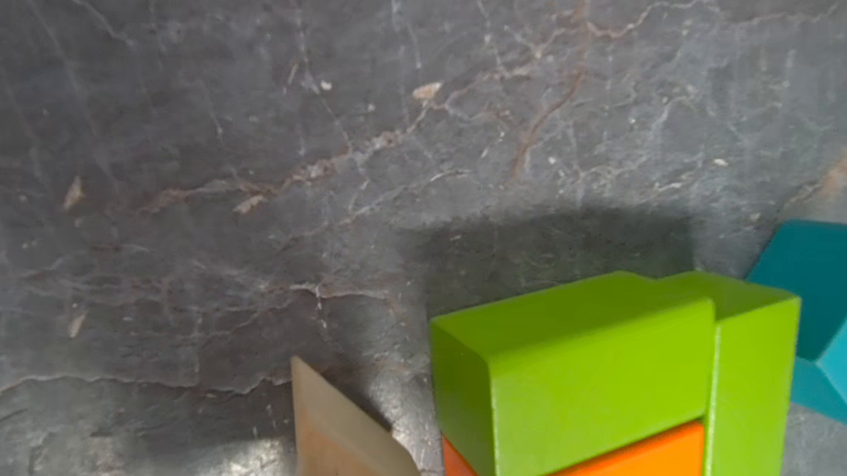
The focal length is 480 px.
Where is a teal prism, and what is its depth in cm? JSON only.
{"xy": [833, 264], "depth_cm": 13.9}
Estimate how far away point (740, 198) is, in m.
0.149
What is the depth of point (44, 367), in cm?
9.8
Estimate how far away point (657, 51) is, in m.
0.128
